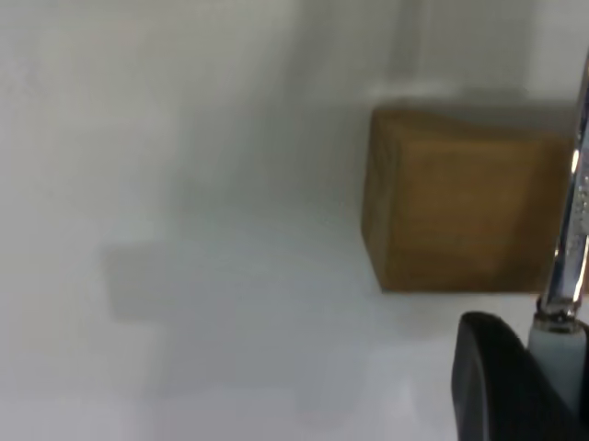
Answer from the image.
- distance from camera to point (125, 29)?
- around 12.6 cm
- distance from camera to point (272, 60)?
- around 13.0 cm
- distance from camera to point (129, 176)?
- around 13.9 cm
- distance from camera to point (294, 177)?
- around 14.1 cm
- distance from camera to point (125, 293)?
- around 15.2 cm
